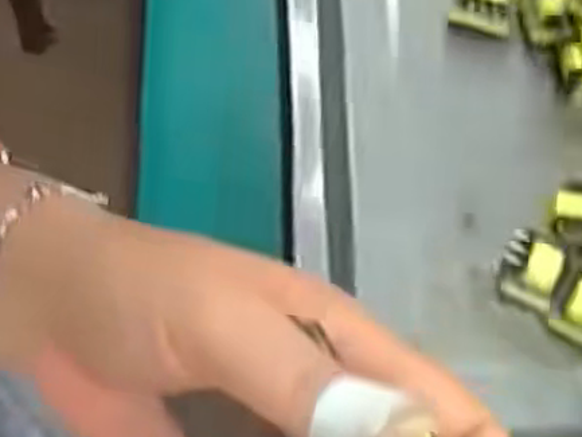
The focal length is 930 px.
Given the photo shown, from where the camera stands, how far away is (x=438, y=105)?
366 mm

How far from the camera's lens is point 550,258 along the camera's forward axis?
317 millimetres

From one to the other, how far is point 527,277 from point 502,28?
10.5 cm

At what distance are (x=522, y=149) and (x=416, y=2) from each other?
80 millimetres

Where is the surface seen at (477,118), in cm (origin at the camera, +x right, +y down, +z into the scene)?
(7.3, -3.9, 35.9)

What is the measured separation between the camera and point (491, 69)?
36.4 cm

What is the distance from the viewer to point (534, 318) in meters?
0.319

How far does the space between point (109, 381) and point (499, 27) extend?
21.2 cm

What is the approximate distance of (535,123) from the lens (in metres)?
0.352

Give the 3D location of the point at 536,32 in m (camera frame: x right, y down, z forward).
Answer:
(0.096, -0.072, 0.360)

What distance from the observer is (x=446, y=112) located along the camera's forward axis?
36.4 centimetres

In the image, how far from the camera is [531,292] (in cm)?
31.8

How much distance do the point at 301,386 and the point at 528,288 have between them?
0.142m

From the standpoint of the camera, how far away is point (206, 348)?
20.8cm

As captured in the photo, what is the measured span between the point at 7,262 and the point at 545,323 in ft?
0.579

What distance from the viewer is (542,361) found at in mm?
318

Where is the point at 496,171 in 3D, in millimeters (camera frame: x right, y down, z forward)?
(77, -18, 347)
